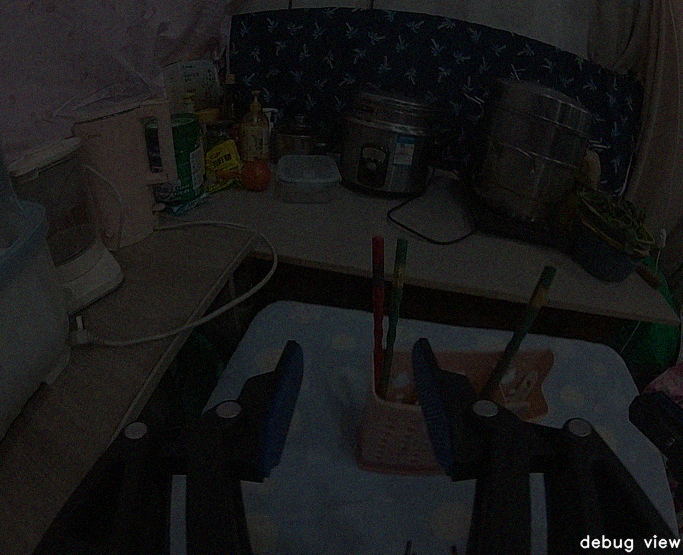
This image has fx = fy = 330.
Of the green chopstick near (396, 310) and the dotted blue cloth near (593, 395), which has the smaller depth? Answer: the green chopstick
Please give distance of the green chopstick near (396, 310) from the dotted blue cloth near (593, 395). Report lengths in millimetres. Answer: 409 mm
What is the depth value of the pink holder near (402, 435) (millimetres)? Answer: 260 mm
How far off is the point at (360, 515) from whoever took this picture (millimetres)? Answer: 269 mm
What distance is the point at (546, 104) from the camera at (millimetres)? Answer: 508 mm
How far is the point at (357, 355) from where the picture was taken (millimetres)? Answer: 452 mm
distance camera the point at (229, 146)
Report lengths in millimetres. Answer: 795 mm
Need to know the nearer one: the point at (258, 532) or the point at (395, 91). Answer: the point at (258, 532)
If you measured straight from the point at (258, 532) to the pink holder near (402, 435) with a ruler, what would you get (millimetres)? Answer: 181 mm
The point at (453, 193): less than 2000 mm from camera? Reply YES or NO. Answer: YES
